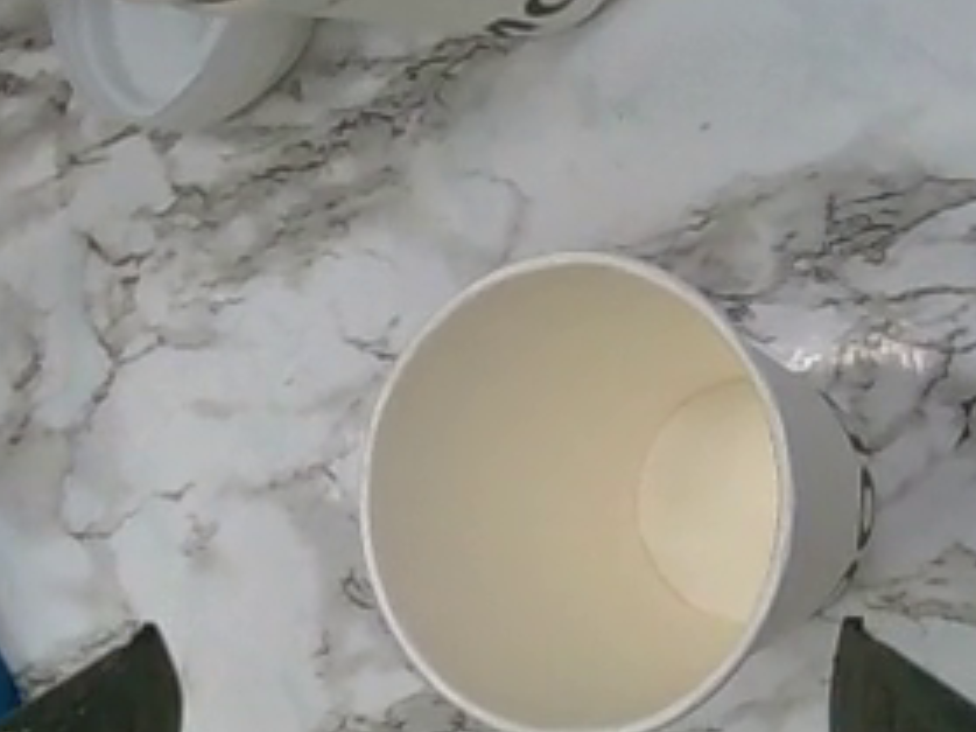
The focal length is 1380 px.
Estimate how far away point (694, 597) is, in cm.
35.3
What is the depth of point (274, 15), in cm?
38.9
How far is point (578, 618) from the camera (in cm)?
31.0
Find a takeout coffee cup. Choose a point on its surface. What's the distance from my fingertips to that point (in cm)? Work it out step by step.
Where the fingertips would meet: pixel (499, 669), depth ≈ 14.9 cm
Takeout coffee cup: pixel (599, 499), depth ≈ 34.3 cm
Forward = object depth − fingertip depth = 34.3 − 14.9 = 19.4 cm
Right of the fingertips ≈ 1.7 cm
Down from the fingertips ≈ -1.7 cm
Total distance = √(forward² + right² + down²) = √(19.4² + 1.7² + (-1.7)²) = 19.5 cm
